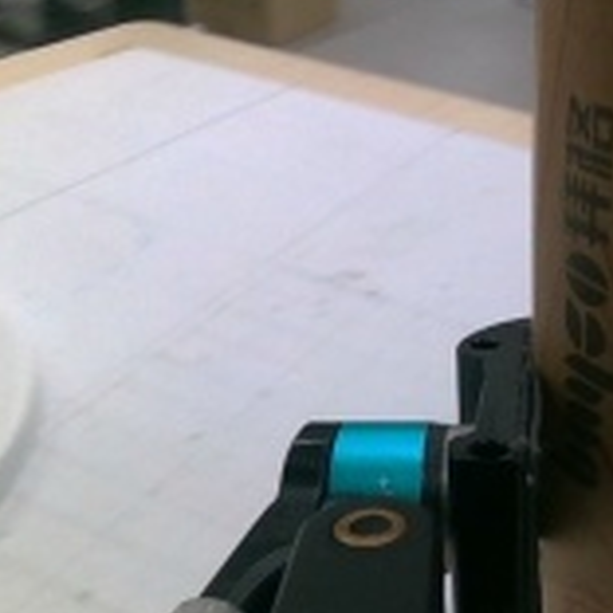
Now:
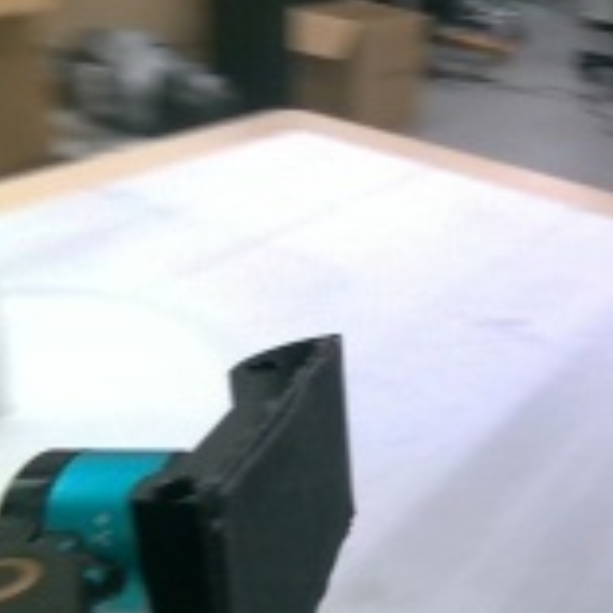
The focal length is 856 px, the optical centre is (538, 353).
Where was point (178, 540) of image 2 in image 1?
on the gripper
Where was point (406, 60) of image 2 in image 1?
out of view
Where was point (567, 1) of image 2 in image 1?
out of view
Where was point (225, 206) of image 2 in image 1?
[29, 148]
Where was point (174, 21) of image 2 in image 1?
out of view
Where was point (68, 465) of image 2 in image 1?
on the gripper
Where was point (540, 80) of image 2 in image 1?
out of view
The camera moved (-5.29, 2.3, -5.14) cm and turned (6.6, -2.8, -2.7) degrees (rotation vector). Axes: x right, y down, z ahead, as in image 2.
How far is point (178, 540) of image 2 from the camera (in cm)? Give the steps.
Same point in image 1: it moves with the camera, so can't triangulate
Depth ~ 6.9 cm
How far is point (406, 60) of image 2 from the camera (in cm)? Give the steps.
Same point in image 1: out of view, so can't triangulate
Depth ~ 280.9 cm
